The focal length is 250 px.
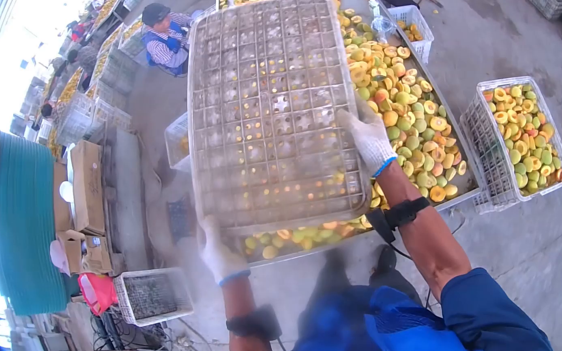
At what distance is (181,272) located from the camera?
160.8 cm

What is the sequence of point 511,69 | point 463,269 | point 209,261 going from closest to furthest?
point 463,269 < point 209,261 < point 511,69

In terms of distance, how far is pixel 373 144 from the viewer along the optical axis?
40.8 cm

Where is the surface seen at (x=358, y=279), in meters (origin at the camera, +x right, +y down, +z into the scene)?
(0.352, 0.508, 1.083)

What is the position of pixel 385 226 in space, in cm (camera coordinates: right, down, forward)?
(18.3, 9.4, 41.2)

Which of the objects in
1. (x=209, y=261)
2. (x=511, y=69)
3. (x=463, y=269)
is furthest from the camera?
(x=511, y=69)

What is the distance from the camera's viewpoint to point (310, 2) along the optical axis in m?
0.47

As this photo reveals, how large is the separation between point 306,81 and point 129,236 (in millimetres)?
2297

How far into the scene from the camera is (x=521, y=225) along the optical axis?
79.3 cm

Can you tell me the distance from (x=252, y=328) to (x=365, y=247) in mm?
838

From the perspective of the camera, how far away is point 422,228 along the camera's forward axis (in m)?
0.35

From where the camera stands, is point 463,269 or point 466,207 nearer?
point 463,269

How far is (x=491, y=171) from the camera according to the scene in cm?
74.3

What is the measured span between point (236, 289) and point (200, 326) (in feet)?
5.51

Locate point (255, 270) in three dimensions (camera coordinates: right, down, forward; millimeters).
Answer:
(-176, 580, 1462)

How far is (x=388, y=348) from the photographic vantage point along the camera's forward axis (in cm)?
19.5

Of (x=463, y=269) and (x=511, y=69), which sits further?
(x=511, y=69)

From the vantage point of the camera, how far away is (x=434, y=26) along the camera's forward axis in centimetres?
123.1

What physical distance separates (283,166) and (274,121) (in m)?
0.09

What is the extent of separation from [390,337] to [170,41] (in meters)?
1.95

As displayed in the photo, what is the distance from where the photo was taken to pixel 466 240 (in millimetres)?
995

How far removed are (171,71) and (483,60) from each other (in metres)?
2.46
